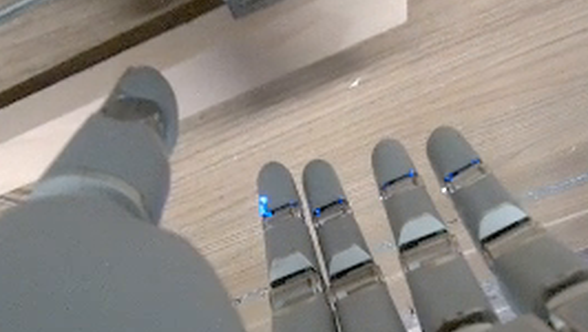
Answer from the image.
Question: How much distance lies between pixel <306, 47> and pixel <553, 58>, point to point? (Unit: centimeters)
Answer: About 15.1 cm, straight-line.

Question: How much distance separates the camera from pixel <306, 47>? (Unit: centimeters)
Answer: 17.7 cm or so.

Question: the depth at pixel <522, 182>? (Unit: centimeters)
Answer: Around 38.5 cm.

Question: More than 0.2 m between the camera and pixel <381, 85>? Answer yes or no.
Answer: yes

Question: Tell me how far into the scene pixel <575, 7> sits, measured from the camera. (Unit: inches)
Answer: Somewhere near 9.0 in.

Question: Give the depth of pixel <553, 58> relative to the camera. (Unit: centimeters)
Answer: Roughly 25.8 cm.

